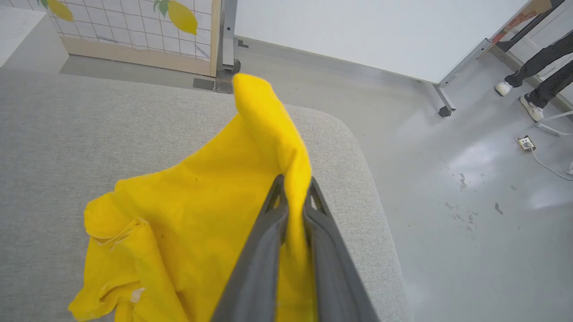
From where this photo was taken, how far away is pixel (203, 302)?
The depth is 139 millimetres.

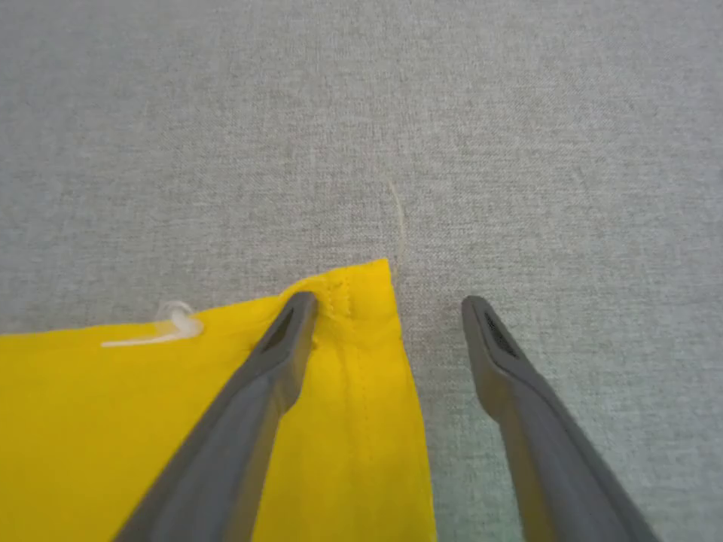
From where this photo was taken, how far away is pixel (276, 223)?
The depth is 121 millimetres.

